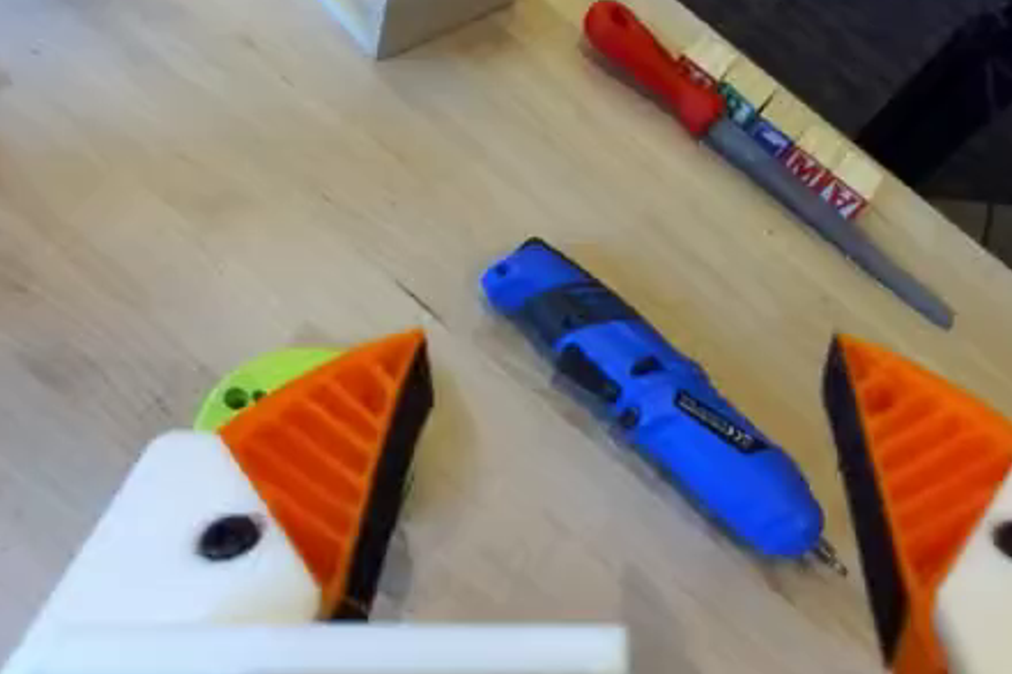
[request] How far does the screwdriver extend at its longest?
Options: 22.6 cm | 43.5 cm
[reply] 22.6 cm
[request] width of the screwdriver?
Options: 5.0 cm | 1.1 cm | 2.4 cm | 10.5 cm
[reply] 5.0 cm
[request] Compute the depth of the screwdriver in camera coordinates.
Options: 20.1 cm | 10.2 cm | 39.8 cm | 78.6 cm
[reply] 39.8 cm
